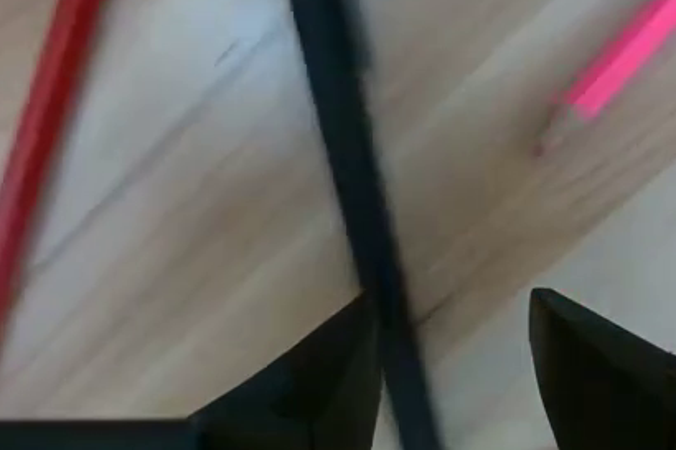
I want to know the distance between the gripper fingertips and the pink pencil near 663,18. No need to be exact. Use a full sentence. The pink pencil near 663,18 lies roughly 0.07 m from the fingertips.
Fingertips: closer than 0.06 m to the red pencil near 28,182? no
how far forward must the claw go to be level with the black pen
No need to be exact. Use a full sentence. In the gripper's forward direction, the gap from the tips to the black pen measures 0.01 m.
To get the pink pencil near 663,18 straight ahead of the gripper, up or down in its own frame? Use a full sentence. In gripper coordinates, pointing straight at the pink pencil near 663,18 requires the gripper to move up.
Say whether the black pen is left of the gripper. yes
